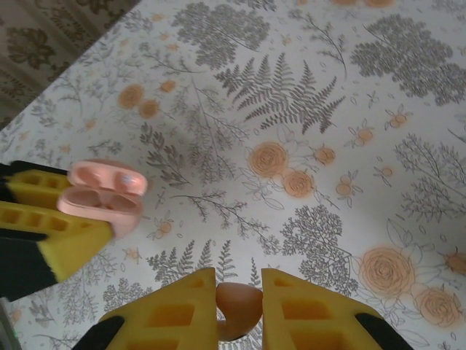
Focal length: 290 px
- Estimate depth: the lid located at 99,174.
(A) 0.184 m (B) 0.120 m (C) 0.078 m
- A
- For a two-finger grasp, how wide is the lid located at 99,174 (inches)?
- 0.8 in
